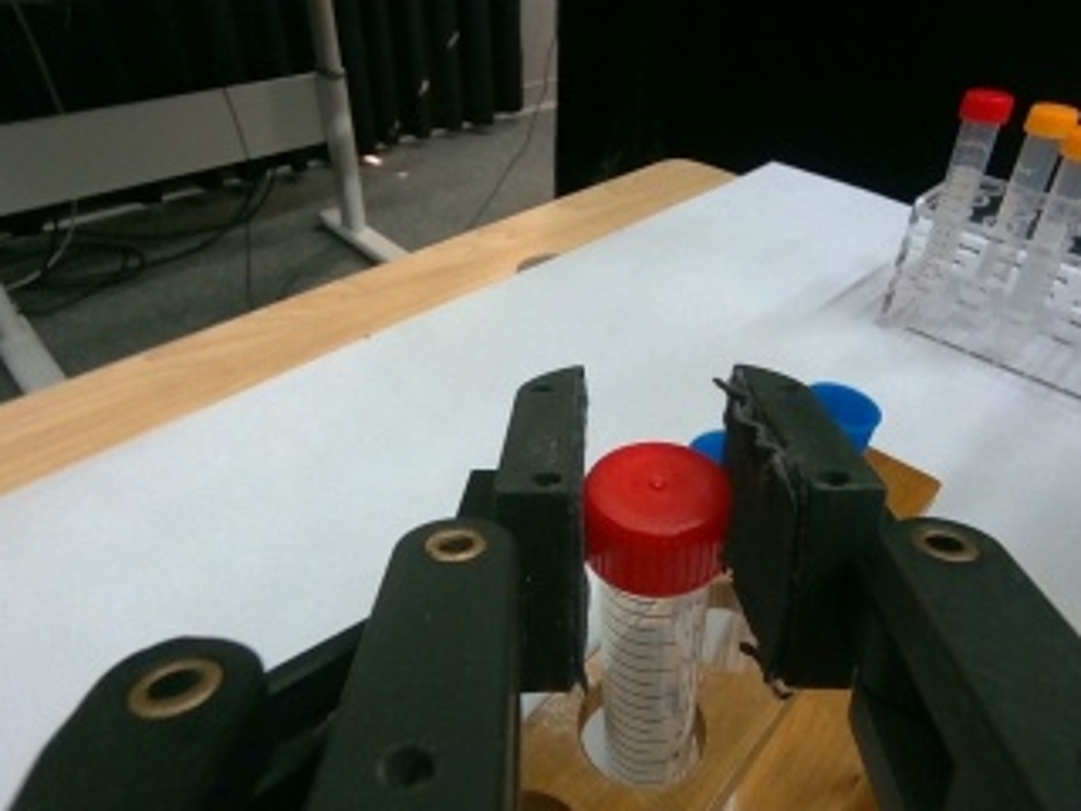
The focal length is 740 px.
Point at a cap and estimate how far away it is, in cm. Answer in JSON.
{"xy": [653, 484], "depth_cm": 8.9}
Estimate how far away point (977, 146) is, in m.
0.35
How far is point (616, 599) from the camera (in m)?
0.09
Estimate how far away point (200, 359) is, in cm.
39.5
